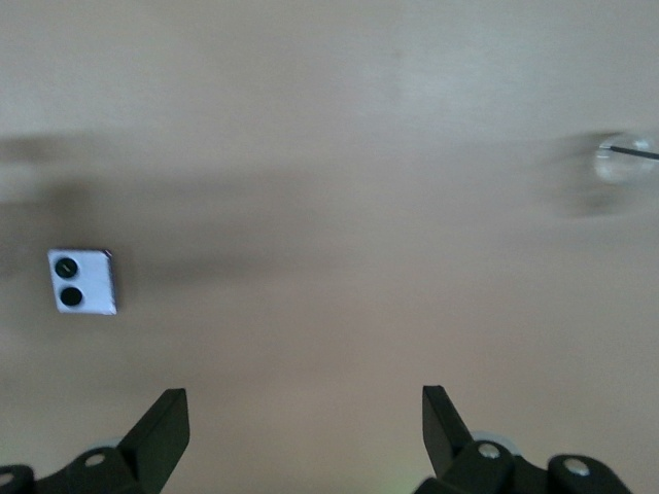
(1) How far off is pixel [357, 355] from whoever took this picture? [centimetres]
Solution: Somewhere near 55.6 centimetres.
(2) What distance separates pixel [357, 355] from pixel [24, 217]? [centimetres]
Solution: Straight line: 47.6 centimetres.
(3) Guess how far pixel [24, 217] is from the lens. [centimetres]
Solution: Pixel [24, 217] sits about 51.0 centimetres away.
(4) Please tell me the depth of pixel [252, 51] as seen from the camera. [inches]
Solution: It's roughly 17.7 inches from the lens.
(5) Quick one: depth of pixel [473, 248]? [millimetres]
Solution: Roughly 510 millimetres from the viewpoint.
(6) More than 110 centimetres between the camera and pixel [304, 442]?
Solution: no
